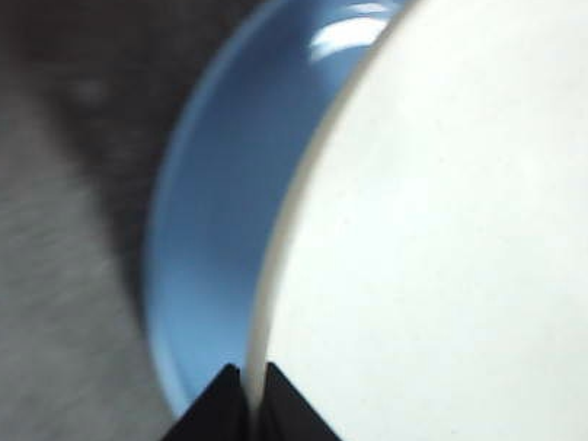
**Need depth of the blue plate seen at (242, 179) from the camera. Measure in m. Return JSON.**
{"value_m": 0.221}

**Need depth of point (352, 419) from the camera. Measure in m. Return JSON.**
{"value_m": 0.138}

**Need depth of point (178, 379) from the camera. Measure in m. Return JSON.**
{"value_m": 0.218}

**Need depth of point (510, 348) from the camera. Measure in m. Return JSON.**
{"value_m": 0.172}

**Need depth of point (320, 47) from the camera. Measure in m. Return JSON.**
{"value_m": 0.226}

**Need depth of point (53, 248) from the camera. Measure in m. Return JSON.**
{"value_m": 0.198}

